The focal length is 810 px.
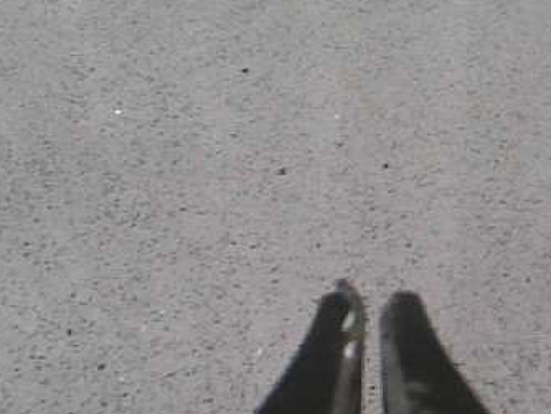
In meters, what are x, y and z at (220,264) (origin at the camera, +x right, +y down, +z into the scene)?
(-0.028, 0.030, 0.433)

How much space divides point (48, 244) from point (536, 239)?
0.260m

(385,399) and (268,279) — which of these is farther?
(268,279)

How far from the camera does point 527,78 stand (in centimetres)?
49.6

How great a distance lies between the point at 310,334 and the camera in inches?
3.99

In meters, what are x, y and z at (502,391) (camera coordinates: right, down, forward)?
(0.104, 0.085, 0.373)

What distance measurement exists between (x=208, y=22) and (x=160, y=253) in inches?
7.56

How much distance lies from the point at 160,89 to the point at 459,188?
20.1 cm

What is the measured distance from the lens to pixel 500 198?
1.446ft

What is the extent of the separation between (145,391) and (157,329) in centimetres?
3.2

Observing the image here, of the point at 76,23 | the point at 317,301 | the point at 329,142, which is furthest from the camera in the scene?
the point at 76,23

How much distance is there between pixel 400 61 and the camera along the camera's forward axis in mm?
517

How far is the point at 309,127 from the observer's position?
488mm

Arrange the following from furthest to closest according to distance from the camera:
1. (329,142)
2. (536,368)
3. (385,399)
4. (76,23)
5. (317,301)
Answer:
(76,23) > (329,142) > (317,301) > (536,368) > (385,399)

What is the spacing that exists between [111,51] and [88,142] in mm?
82

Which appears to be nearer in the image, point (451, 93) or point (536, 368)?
point (536, 368)

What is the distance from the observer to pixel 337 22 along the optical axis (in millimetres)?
547

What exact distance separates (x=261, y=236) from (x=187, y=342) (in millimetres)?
69

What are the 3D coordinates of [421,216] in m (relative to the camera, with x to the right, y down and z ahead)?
(0.080, 0.006, 0.439)

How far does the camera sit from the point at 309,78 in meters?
0.514

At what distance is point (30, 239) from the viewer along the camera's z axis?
1.491 ft

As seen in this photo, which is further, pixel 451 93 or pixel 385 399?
pixel 451 93

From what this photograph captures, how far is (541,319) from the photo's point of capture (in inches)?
15.47
